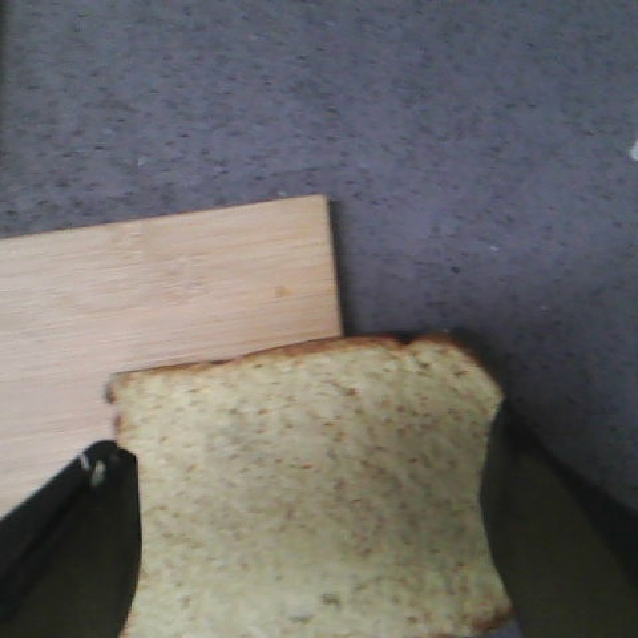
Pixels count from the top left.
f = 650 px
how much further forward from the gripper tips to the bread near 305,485 4.0 inches
